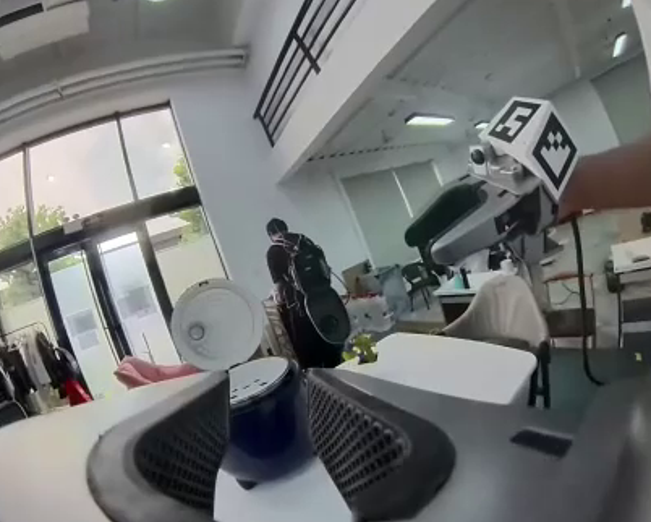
Work out which of the cooker located at (263, 425) and pixel (91, 149) is closer to the camera.
That would be the cooker located at (263, 425).
How far away does pixel (214, 99) sit from the point where this was shot, in metres?
Around 3.28 metres.
Estimate the distance that separates the cooker located at (263, 425) and pixel (263, 213). Answer in metres.
That's roughly 3.28 metres.
So how far is pixel (256, 78) from pixel (188, 141), in metres?
Straight line: 1.56 metres.
What is the distance between pixel (146, 109) and pixel (91, 149), measured point to point, in metres?
The distance is about 1.16 metres.
What depth does the camera see pixel (387, 239) at, in metres?
Roughly 4.56 metres from the viewpoint.
